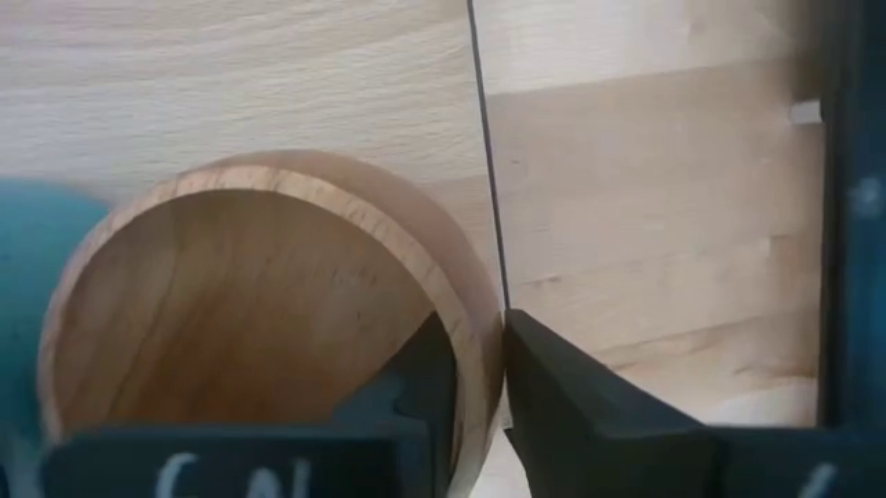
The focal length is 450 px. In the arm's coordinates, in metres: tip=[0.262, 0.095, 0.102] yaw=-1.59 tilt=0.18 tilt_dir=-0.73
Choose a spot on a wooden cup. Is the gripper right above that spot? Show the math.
Wooden cup: at (254, 282)
Where the gripper would land: (435, 232)
Offset right in the image ~ -0.064 m
Offset up in the image ~ 0.001 m
Image right, in the arm's axes = (cos(yaw), sin(yaw)) = (cos(-1.59), sin(-1.59)) = (-0.019, -1.000)
Image up, in the arm's axes = (-sin(yaw), cos(yaw)) = (1.000, -0.019)
Move = offset right * image right + offset up * image up = -0.064 * (-0.019, -1.000) + 0.001 * (1.000, -0.019) = (0.002, 0.064) m
New position = tip + move = (0.262, 0.095) + (0.002, 0.064) = (0.264, 0.159) m
Length of the move = sqrt(0.002**2 + 0.064**2) = 0.064 m
Lined up (within 0.02 m)? 0.064 >= 0.02, so no
